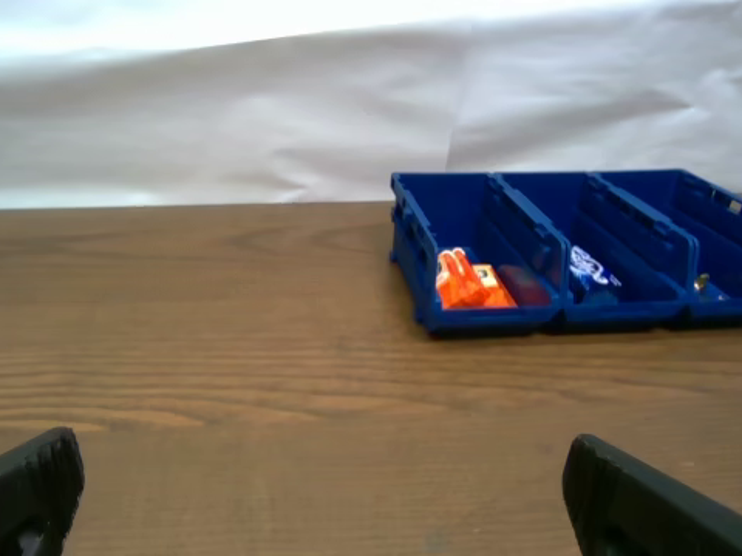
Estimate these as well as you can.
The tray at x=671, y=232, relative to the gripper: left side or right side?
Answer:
Right
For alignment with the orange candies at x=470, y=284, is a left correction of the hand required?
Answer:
Nope
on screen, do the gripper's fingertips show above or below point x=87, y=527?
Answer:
Above
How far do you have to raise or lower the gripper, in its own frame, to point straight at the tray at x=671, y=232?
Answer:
62 mm down
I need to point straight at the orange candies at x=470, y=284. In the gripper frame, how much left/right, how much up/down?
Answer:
105 mm right / 104 mm down
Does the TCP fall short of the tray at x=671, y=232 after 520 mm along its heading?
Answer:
Nope
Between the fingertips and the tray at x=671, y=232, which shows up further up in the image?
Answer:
The tray at x=671, y=232
